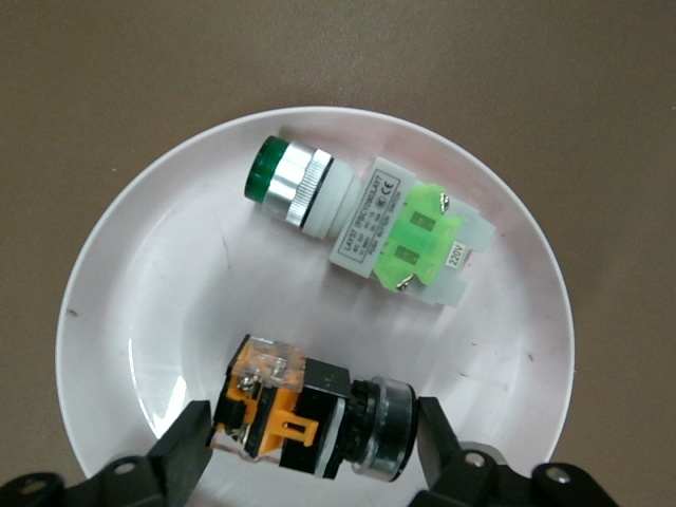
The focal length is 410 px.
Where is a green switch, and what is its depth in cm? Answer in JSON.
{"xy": [364, 219], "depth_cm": 13.0}
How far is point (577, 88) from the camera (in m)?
0.157
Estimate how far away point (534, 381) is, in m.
0.162
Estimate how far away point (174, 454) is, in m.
0.121
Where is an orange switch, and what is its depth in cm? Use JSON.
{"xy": [306, 411], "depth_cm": 12.7}
